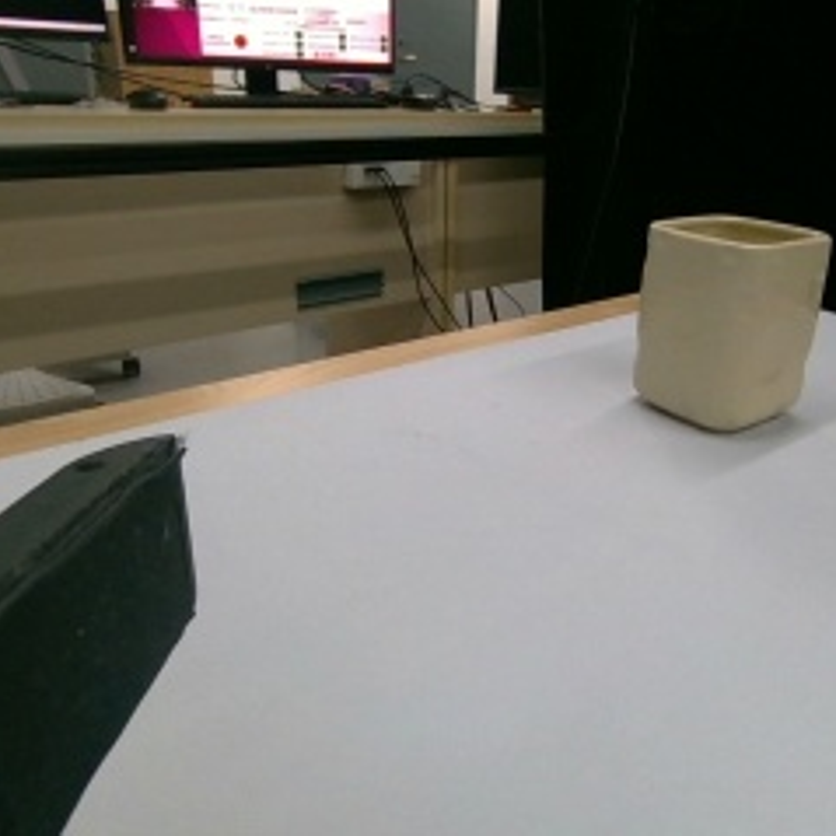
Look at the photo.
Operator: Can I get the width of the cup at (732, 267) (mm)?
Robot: 98 millimeters
